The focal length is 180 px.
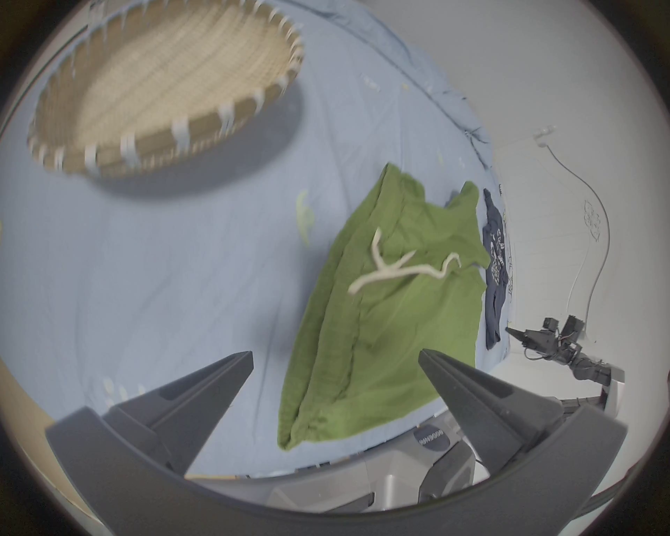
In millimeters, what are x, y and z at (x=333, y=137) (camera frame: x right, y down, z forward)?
(-3, -165, 198)

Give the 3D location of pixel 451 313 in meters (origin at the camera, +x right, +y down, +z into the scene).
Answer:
(0.221, 0.086, 0.305)

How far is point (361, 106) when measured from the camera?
233 mm

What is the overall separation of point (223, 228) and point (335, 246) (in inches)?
4.14

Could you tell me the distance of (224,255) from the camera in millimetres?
134

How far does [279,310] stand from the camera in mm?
155

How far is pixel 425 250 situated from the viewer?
9.46 inches

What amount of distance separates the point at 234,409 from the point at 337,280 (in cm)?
15.3

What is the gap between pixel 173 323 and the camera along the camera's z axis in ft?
0.351

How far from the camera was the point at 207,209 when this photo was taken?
5.00 inches

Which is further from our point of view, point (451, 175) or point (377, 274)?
point (451, 175)

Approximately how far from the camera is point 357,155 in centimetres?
21.7

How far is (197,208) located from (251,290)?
0.083 m

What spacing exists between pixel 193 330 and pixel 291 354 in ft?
0.284

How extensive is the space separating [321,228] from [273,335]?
114 mm

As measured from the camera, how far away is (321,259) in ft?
0.595

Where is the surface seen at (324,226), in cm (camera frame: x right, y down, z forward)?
(-1.2, -4.4, 18.5)

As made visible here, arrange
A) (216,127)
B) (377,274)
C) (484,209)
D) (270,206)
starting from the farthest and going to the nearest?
(484,209) → (377,274) → (270,206) → (216,127)

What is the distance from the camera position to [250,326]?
14.0 cm

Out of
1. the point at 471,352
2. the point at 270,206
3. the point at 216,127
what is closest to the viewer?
the point at 216,127

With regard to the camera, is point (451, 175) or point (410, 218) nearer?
point (410, 218)

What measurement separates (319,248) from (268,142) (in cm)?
12.4

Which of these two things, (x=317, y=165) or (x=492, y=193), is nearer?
(x=317, y=165)
